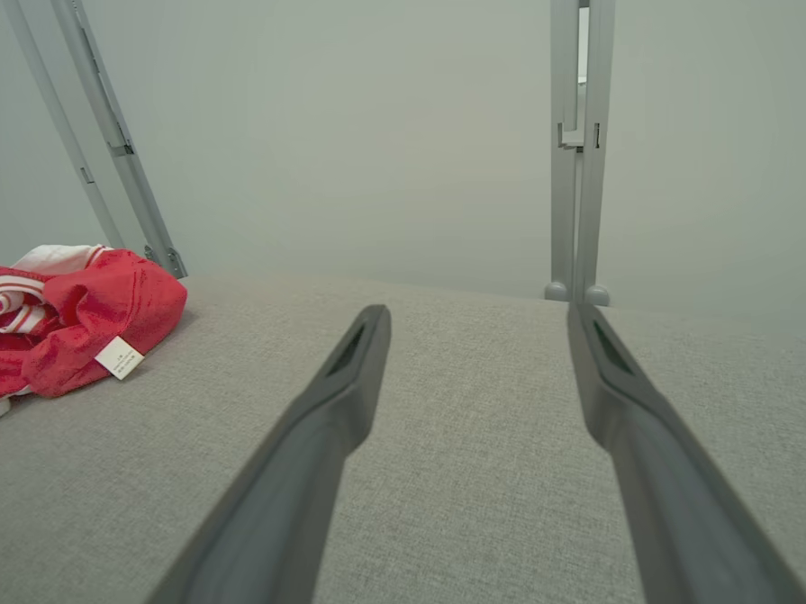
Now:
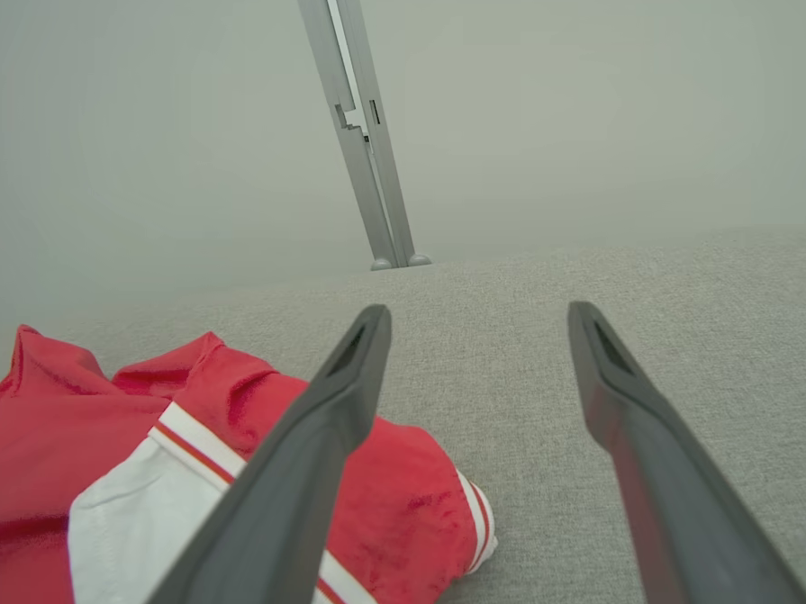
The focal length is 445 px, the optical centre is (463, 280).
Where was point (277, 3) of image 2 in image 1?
[528, 14]
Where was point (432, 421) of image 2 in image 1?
hidden
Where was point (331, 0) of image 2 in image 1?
[584, 11]
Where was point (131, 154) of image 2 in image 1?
[355, 138]
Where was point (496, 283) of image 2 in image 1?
[738, 362]
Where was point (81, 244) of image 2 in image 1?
[293, 208]
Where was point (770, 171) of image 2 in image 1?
out of view
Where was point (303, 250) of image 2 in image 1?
[483, 256]
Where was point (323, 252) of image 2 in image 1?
[502, 262]
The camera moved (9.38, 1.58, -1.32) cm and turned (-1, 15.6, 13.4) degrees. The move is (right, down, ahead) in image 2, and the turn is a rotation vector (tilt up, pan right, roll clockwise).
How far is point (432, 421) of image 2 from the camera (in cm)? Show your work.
In image 1: hidden, so can't triangulate
Depth by eye: about 27.2 cm
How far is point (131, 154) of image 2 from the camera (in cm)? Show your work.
In image 1: (355, 138)
Lens distortion: too large to triangulate
Depth by eye: about 70.8 cm
